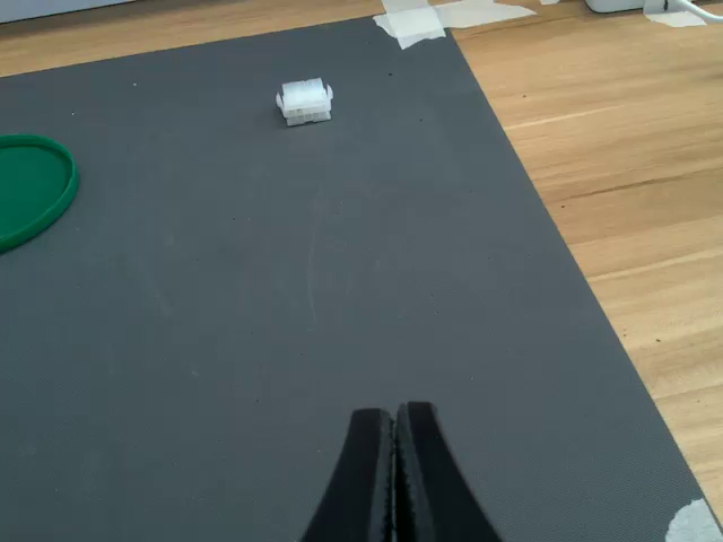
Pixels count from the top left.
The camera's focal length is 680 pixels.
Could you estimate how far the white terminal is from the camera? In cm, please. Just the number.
37.6
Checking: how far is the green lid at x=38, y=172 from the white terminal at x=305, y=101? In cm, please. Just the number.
14.6
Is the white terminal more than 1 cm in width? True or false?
true
